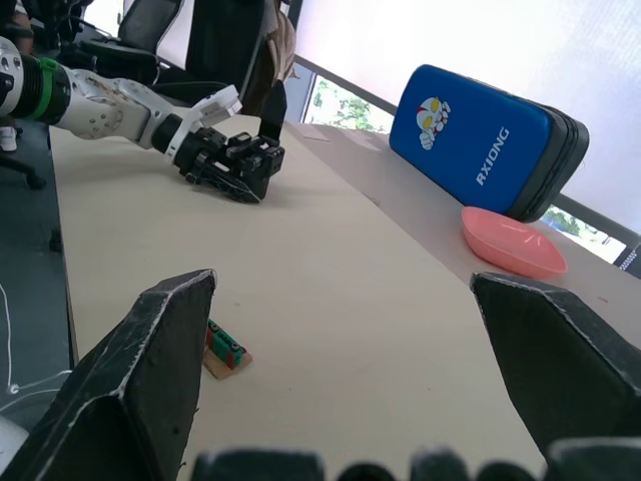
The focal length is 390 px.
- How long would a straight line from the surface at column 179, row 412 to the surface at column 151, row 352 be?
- It comes to 1.7 cm.
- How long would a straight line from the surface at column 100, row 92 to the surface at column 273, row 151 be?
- It comes to 19.1 cm.
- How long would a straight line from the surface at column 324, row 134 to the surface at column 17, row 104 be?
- It comes to 53.9 cm.
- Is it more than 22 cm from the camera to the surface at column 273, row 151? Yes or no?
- yes
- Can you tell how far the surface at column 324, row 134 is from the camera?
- It's about 80.1 cm away.
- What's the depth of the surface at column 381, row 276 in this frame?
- Approximately 41.6 cm.
